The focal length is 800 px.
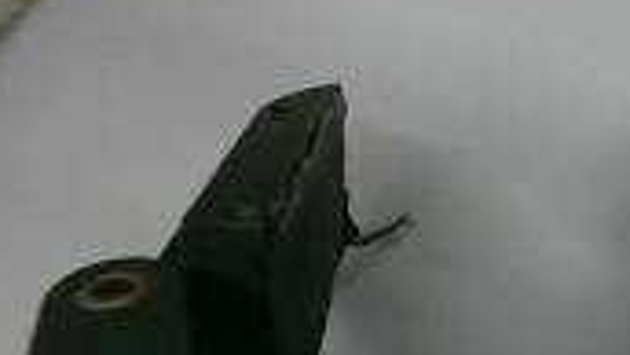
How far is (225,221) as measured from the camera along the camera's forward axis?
2.73 inches

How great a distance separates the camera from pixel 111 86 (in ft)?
0.439

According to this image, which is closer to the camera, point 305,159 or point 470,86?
point 305,159

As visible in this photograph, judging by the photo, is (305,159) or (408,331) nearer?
(305,159)

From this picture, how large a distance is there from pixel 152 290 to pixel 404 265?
2.01 inches

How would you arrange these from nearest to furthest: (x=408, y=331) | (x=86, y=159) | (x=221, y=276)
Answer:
(x=221, y=276) → (x=408, y=331) → (x=86, y=159)

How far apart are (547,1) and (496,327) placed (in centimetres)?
5.5

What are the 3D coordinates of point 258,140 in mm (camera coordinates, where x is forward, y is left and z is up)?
(83, 5, 4)

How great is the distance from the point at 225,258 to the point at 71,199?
63 mm

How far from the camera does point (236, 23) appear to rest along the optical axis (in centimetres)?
13.5

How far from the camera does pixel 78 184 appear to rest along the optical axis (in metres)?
0.127

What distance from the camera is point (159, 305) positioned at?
0.066m

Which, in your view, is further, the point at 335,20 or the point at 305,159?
the point at 335,20

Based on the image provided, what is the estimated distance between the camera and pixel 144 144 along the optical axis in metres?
0.128

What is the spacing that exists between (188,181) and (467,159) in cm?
4.1

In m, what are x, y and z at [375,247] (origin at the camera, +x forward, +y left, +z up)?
(0.114, -0.009, -0.010)

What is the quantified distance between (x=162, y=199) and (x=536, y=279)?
0.182ft

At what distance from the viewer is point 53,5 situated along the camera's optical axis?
0.471 feet

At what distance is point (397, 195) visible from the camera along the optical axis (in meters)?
0.117

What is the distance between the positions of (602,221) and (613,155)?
11mm

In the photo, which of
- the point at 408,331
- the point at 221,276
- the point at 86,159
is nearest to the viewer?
the point at 221,276

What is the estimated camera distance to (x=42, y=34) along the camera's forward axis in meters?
0.141

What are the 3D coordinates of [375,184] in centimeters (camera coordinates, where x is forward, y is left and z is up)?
(11.8, -0.9, -0.1)
